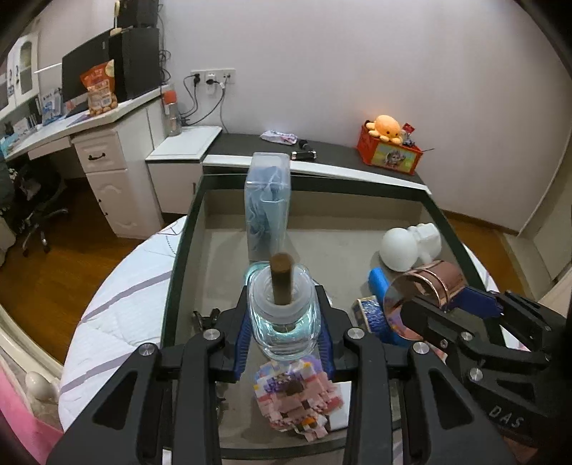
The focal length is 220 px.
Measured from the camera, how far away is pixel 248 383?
0.14 meters

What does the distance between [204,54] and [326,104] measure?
2.354ft

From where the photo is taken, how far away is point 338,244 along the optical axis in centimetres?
23.8

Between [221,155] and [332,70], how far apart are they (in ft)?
2.38

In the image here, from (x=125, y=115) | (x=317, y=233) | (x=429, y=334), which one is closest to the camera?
(x=429, y=334)

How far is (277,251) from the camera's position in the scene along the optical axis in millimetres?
196

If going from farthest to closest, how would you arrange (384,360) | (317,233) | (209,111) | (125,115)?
(209,111) > (125,115) > (317,233) > (384,360)

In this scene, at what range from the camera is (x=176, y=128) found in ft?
3.31

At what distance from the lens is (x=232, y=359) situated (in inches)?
2.68

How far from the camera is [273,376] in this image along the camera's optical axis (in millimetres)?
118

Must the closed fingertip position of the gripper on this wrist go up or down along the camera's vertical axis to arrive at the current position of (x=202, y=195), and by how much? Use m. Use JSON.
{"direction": "up", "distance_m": 0.075}

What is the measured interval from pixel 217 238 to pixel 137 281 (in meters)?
0.10

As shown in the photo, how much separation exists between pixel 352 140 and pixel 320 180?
1.14 meters

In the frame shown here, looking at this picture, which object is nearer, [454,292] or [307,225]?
[454,292]

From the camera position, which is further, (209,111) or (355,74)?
(209,111)

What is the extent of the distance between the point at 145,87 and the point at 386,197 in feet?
3.76

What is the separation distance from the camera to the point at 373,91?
93.5 centimetres

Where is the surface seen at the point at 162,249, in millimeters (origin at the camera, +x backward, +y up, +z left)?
(-208, -15, 124)

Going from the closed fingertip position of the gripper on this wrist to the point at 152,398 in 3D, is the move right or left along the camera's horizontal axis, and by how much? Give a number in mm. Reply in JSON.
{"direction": "left", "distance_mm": 40}

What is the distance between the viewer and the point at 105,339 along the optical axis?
0.432ft

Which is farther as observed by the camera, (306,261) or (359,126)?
(359,126)

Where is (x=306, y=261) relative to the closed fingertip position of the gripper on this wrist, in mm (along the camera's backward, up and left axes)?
(-87, 9, -26)

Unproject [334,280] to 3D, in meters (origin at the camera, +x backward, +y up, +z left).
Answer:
(-0.205, -0.043, -0.052)

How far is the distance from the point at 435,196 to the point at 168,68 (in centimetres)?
201.5

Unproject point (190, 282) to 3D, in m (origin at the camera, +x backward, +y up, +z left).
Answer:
(-0.165, -0.038, 0.073)

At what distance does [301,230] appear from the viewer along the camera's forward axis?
245 mm

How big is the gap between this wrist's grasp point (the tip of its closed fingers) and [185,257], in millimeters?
80
